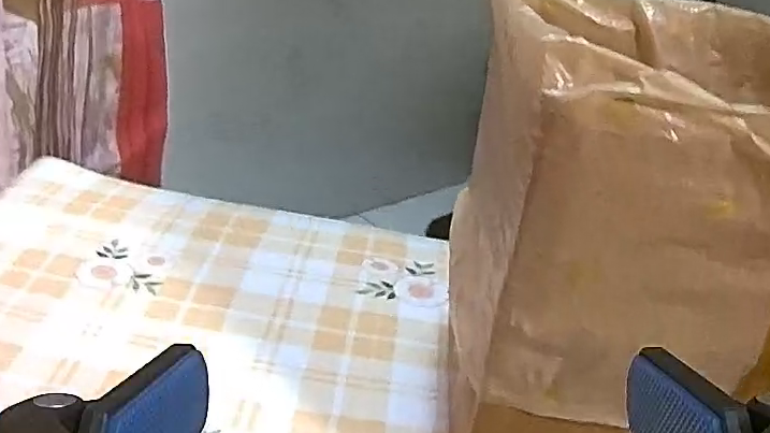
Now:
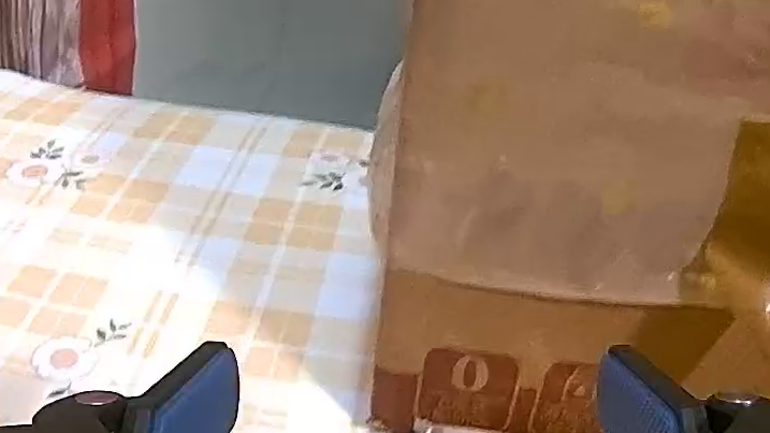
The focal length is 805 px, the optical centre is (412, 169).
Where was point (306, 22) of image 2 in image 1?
[319, 95]
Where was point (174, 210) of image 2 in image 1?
[244, 316]
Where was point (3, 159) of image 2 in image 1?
[71, 257]
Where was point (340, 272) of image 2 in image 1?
[403, 381]
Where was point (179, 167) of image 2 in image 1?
[242, 271]
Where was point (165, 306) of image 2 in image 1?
[250, 414]
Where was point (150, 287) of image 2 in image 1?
[234, 395]
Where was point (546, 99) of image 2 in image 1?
[627, 275]
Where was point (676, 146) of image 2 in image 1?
[727, 309]
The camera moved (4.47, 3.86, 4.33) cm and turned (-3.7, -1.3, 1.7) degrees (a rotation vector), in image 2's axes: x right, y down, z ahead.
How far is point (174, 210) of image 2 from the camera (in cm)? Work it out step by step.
Same point in image 1: (244, 316)
Lens distortion: too large to triangulate
Depth by eye ~ 43.7 cm
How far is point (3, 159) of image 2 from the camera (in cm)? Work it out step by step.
Same point in image 1: (71, 257)
Lens distortion: too large to triangulate
Depth by eye ~ 46.5 cm
